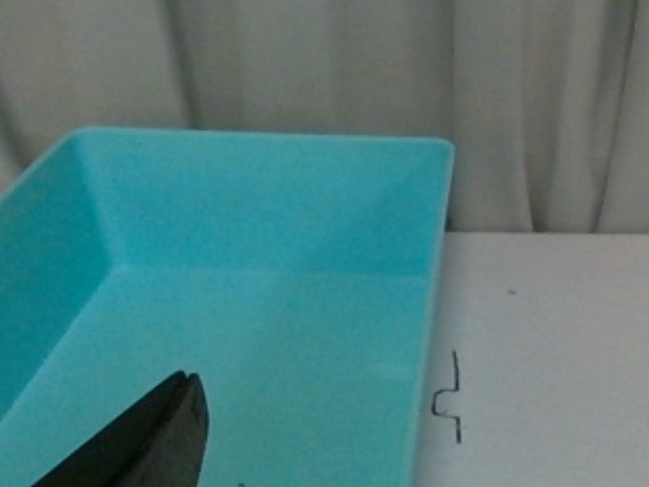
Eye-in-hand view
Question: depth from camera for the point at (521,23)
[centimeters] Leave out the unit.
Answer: 48.8

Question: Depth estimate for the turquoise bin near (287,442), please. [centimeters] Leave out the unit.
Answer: 44.3

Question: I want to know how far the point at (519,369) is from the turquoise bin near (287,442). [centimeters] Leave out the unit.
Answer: 14.0

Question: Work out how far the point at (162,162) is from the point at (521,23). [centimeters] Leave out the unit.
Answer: 23.9

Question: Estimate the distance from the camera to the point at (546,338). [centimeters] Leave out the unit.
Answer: 49.9

